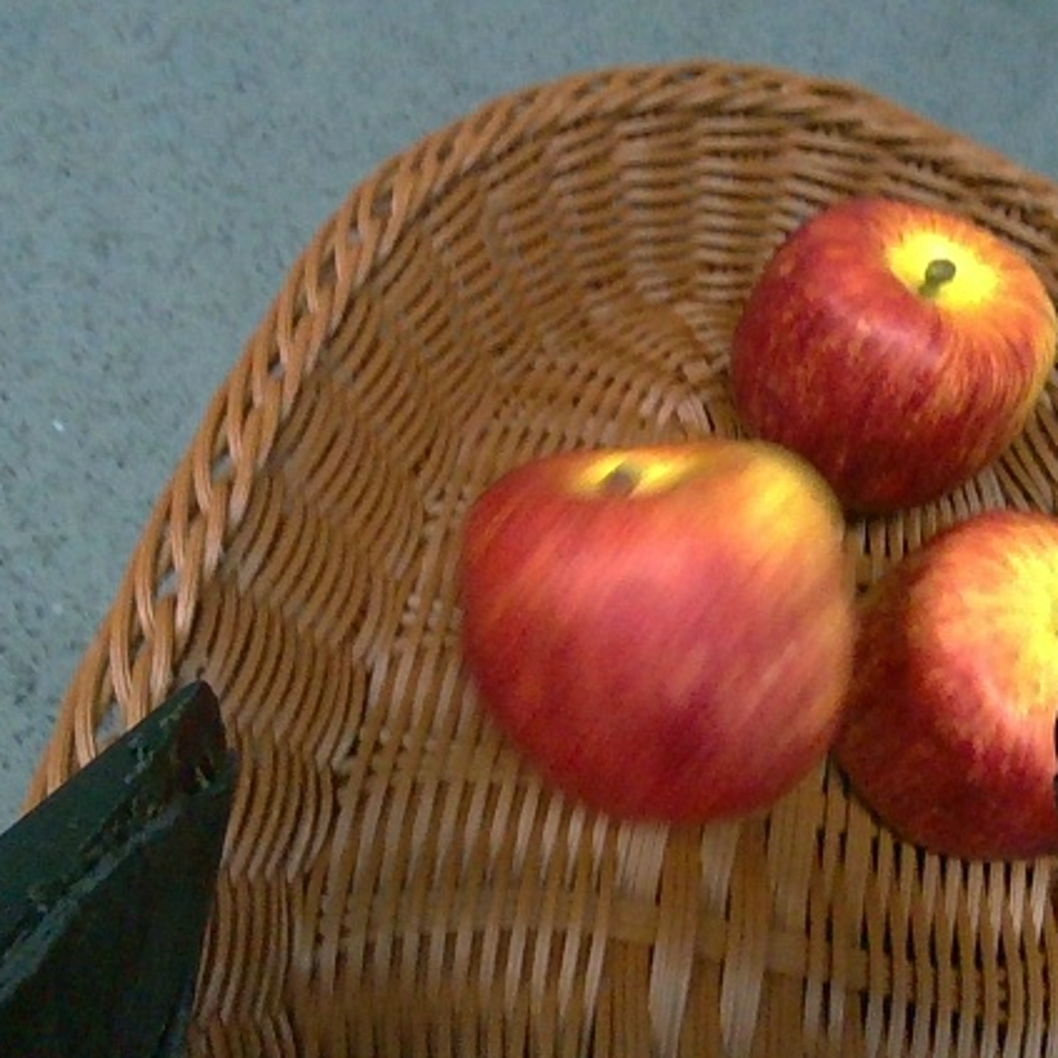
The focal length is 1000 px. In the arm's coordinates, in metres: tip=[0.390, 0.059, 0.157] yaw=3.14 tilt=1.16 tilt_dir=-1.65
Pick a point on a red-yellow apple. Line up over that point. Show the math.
Red-yellow apple: at (1014, 604)
Going straight down, the gripper lands at: (464, 947)
Error right in the picture ~ 0.096 m
Error up in the picture ~ 0.052 m
Picture right, in the arm's axes = (cos(yaw), sin(yaw)) = (cos(3.14), sin(3.14)) = (-1.000, 0.002)
Picture up, in the arm's axes = (-sin(yaw), cos(yaw)) = (-0.002, -1.000)
Move = error right * picture right + error up * picture up = 0.096 * (-1.000, 0.002) + 0.052 * (-0.002, -1.000) = (-0.096, -0.052) m
Goal = tip + move = (0.390, 0.059) + (-0.096, -0.052) = (0.294, 0.007) m
Length of the move = sqrt((-0.096)**2 + (-0.052)**2) = 0.109 m
Lined up before the move (within 0.02 m)? 0.109 >= 0.02, so no
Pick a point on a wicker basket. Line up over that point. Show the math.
Wicker basket: at (523, 291)
Going straight down, the gripper lands at: (464, 947)
Error right in the picture ~ 0.006 m
Error up in the picture ~ 0.162 m
Picture right, in the arm's axes = (cos(yaw), sin(yaw)) = (cos(3.14), sin(3.14)) = (-1.000, 0.002)
Picture up, in the arm's axes = (-sin(yaw), cos(yaw)) = (-0.002, -1.000)
Move = error right * picture right + error up * picture up = 0.006 * (-1.000, 0.002) + 0.162 * (-0.002, -1.000) = (-0.006, -0.162) m
Goal = tip + move = (0.390, 0.059) + (-0.006, -0.162) = (0.384, -0.103) m
Length of the move = sqrt((-0.006)**2 + (-0.162)**2) = 0.162 m
Lined up before the move (within 0.02 m)? 0.162 >= 0.02, so no
